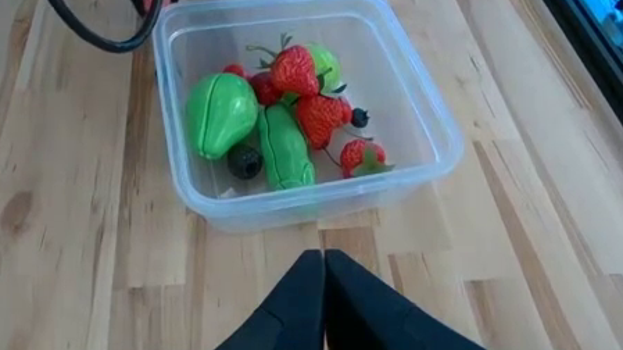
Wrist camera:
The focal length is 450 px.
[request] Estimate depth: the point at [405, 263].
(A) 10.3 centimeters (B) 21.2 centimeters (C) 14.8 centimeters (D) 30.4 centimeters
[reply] D
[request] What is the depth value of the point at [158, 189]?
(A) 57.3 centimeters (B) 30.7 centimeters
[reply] B
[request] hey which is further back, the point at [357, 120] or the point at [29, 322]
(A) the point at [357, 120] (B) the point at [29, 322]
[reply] A
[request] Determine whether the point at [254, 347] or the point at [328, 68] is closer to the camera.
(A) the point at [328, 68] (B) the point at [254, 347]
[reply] B
